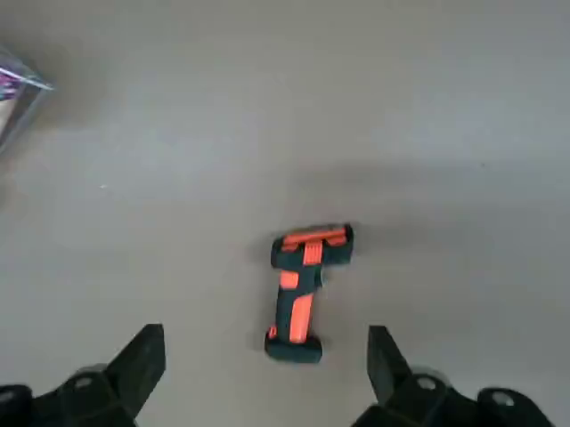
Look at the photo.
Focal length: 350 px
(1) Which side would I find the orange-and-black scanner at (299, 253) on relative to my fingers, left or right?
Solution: right
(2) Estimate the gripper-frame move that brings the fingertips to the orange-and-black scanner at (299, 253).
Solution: right by 2.0 centimetres, then down by 2.5 centimetres, then forward by 26.0 centimetres
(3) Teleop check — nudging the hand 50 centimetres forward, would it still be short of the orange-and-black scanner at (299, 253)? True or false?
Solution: false
